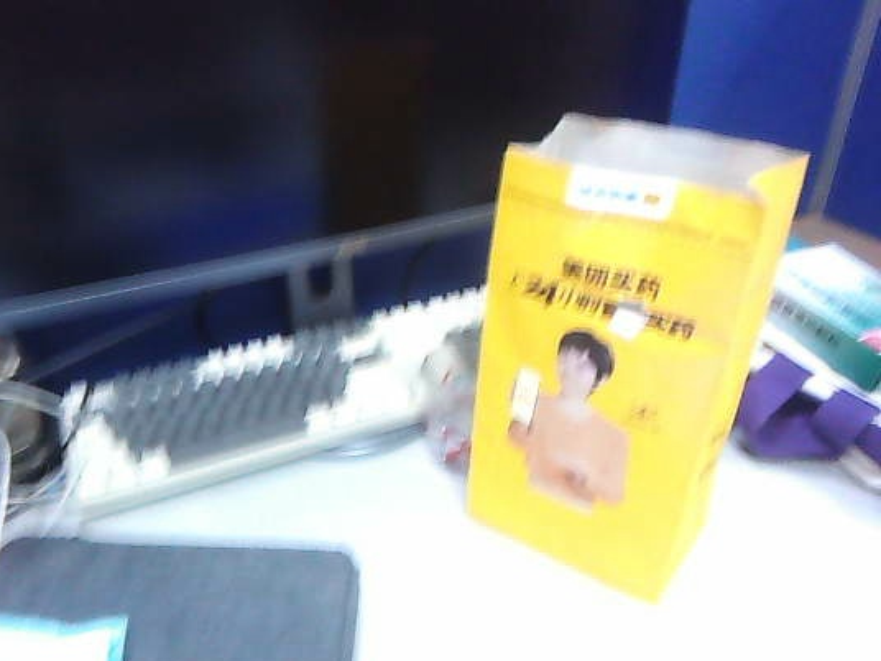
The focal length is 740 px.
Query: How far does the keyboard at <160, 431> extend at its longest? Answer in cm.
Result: ~31.8 cm.
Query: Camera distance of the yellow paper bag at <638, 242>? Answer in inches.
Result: ~15.7 in.
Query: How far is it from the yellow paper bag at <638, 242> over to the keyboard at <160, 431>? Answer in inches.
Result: ~16.4 in.
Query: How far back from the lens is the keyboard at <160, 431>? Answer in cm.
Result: ~63.9 cm.
